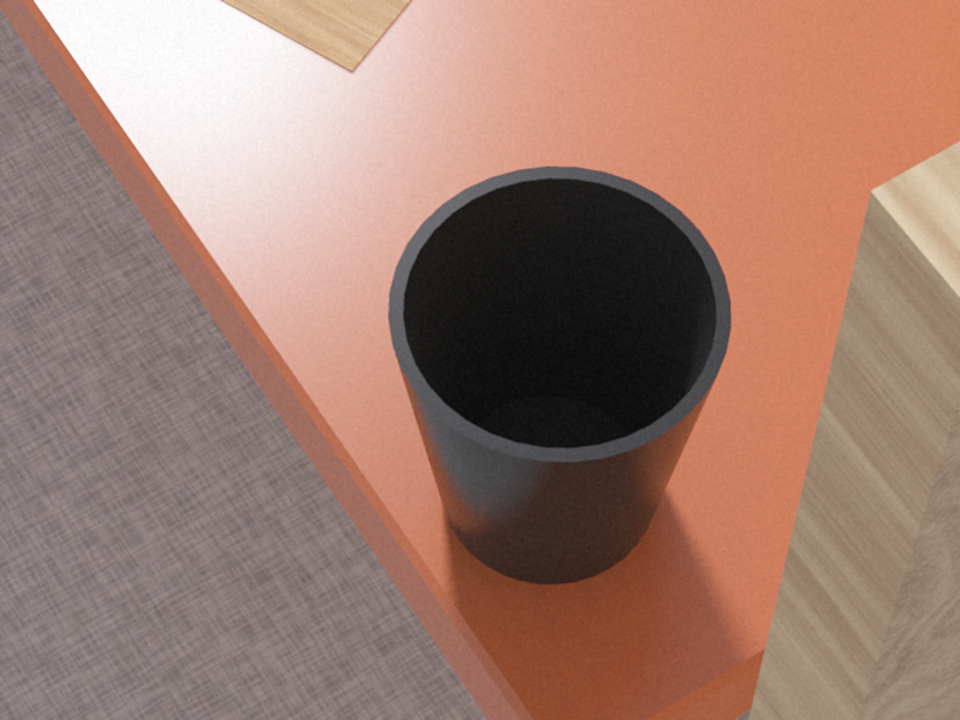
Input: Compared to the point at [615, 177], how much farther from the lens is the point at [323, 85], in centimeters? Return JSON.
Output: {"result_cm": 10.6}
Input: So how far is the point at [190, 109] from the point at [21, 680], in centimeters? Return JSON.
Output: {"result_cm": 69.5}
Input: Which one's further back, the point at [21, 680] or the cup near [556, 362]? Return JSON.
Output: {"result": "point at [21, 680]"}
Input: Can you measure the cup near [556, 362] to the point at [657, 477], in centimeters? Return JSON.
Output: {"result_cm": 5.9}
